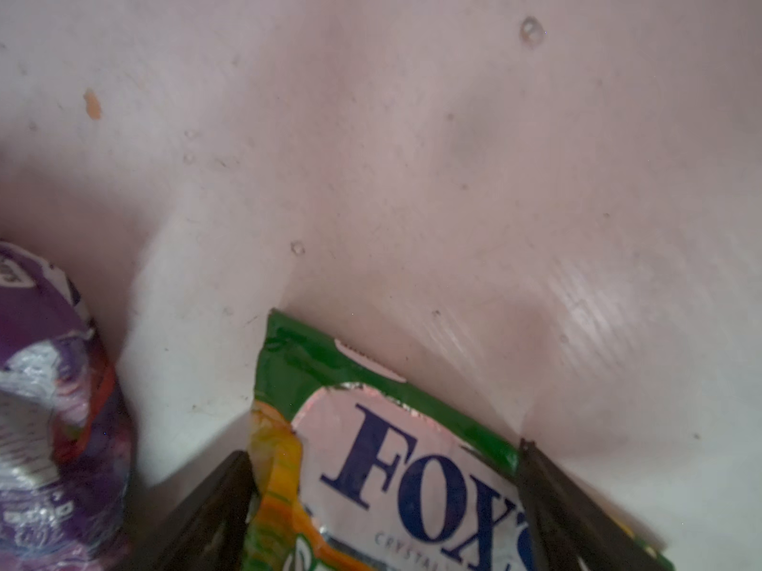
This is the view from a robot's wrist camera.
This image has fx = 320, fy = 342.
Prompt: I want to know the distance between the gripper fingertips and the green packet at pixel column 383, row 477.
Response: 18 mm

